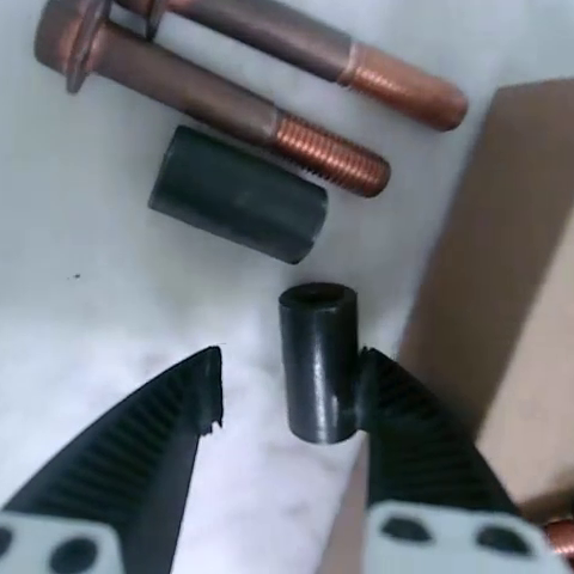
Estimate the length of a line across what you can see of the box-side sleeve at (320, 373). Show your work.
Physical size ≈ 4.3 cm
Opposite edges: (317, 282), (324, 443)
Apparent size = √((324 - 317)² + (443 - 282)²) = 161 px
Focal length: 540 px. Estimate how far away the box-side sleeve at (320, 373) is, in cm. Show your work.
Distance from the camera = focal length · physical size / apparent size = 540 · 4.3 / 161 = 14.4 cm
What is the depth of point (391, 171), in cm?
14.0
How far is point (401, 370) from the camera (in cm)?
12.5
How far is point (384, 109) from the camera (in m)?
0.14
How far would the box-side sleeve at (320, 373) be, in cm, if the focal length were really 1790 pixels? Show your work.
Distance from the camera = focal length · physical size / apparent size = 1790 · 4.3 / 161 = 47.8 cm
